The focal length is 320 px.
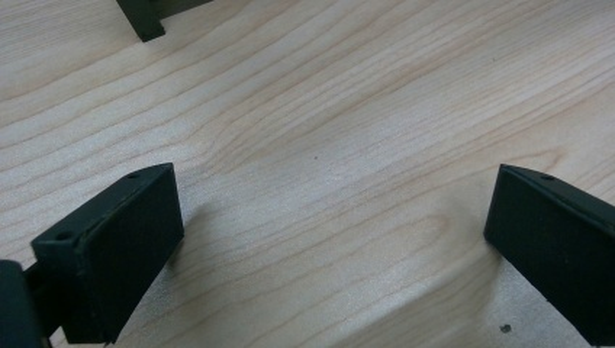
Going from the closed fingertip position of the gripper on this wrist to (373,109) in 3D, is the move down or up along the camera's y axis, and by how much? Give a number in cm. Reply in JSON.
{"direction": "up", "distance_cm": 3.0}

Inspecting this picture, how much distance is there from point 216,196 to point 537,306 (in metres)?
0.098

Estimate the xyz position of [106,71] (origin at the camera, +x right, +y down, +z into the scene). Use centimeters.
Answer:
(-7.7, -3.9, 12.0)

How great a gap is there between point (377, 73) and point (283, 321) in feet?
0.304

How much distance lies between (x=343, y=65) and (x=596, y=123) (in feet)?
0.307

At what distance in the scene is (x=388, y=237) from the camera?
0.095 metres

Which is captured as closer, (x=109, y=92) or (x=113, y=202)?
(x=113, y=202)

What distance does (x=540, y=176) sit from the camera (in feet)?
0.239

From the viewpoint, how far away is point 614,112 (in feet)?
0.373

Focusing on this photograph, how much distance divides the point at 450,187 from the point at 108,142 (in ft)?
0.381

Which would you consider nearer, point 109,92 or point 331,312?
point 331,312

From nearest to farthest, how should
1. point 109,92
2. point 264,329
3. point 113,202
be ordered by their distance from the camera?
point 113,202
point 264,329
point 109,92

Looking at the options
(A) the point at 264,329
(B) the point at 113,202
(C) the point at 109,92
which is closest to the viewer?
(B) the point at 113,202

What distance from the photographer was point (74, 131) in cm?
10.9

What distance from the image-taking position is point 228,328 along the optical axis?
0.277 feet

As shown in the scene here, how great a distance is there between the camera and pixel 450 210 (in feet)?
0.322

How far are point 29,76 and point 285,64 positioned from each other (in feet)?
0.321

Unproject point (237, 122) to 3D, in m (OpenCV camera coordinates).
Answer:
(-0.024, -0.018, 0.111)

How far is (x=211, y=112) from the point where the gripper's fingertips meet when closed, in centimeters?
5.3

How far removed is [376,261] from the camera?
0.092 m

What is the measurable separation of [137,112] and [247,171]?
0.048 meters

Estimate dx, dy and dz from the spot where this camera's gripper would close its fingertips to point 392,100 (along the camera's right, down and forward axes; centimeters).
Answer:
(2.1, -3.3, 0.3)

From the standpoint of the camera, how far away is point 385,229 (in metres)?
0.096

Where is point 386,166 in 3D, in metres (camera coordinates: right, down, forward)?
(0.027, -0.002, 0.104)

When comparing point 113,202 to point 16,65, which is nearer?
point 113,202

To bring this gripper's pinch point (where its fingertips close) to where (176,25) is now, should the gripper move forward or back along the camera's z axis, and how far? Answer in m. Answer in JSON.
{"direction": "forward", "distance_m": 0.018}

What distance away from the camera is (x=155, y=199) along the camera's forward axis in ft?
0.231
